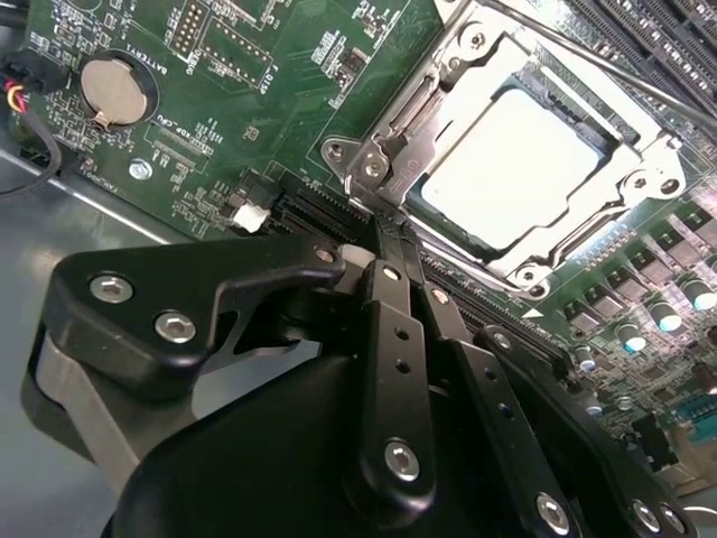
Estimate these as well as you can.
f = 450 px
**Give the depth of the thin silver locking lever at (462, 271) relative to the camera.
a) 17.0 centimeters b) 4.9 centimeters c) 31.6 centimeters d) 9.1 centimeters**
a)

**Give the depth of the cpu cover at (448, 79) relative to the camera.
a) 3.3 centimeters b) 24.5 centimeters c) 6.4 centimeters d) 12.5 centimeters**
d)

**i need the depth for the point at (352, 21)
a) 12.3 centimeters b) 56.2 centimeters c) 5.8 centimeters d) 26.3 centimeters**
a)

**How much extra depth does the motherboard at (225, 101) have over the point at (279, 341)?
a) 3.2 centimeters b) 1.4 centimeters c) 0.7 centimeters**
a)

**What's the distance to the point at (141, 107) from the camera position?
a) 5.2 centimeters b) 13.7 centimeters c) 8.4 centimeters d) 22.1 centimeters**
b)

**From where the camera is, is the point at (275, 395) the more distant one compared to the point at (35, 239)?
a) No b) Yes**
a)

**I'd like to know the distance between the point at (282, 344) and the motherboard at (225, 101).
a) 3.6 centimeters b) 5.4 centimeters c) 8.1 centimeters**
c)

